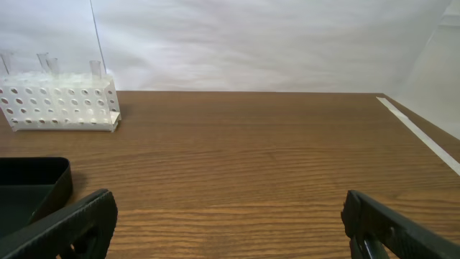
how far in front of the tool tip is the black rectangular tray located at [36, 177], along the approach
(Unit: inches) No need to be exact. 7 in
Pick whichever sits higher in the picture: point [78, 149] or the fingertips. point [78, 149]
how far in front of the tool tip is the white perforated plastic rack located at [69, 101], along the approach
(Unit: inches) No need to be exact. 12 in
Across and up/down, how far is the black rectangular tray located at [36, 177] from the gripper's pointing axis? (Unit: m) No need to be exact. left by 0.27 m, down by 0.13 m
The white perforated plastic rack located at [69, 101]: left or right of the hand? left
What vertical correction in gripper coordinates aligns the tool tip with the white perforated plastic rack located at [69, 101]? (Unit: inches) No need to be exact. down by 3 in
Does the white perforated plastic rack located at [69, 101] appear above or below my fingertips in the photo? above
